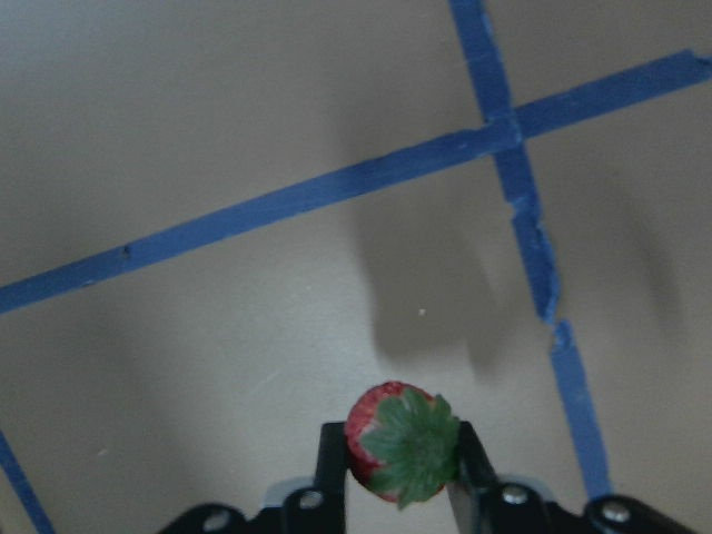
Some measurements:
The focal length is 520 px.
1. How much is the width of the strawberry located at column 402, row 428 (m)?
0.029
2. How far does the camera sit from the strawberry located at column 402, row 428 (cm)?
13.3
